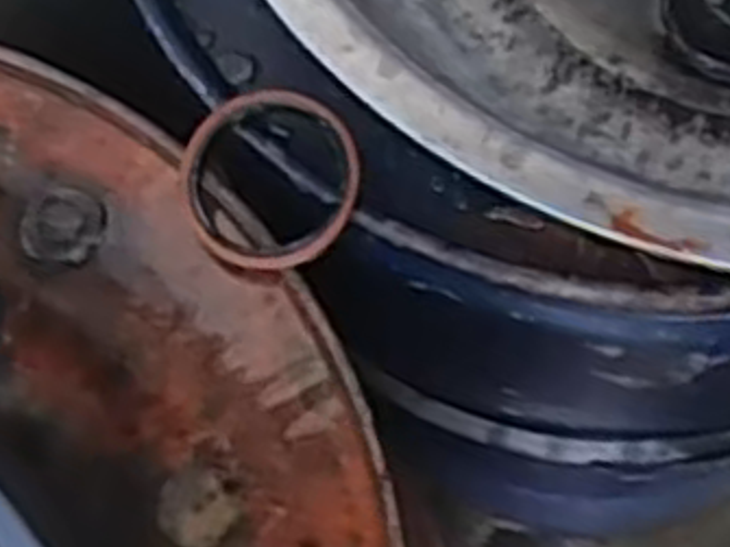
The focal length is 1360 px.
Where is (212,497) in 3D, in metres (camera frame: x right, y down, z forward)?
(-0.062, 0.092, 0.564)

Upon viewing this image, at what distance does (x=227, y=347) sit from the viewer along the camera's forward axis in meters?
0.580

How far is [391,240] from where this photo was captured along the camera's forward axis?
1.894 ft

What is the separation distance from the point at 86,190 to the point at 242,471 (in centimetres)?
14.3

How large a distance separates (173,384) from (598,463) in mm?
346

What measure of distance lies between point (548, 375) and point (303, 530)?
0.873 ft

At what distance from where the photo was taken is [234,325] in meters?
0.581

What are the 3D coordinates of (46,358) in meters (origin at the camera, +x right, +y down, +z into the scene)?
(-0.135, 0.036, 0.589)

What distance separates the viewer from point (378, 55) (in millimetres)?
460

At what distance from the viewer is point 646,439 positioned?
2.663ft

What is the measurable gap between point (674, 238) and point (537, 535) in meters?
0.970

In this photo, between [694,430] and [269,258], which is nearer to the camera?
[269,258]

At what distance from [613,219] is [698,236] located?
2.7 centimetres

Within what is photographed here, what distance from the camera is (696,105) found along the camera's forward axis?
59.3cm

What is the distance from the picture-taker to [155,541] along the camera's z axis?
1.847 ft

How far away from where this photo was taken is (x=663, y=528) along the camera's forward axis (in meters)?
1.345

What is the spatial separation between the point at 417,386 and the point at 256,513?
0.302 metres

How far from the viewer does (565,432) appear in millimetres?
829

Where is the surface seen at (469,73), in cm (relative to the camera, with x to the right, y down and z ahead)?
(4.6, -8.7, 59.1)
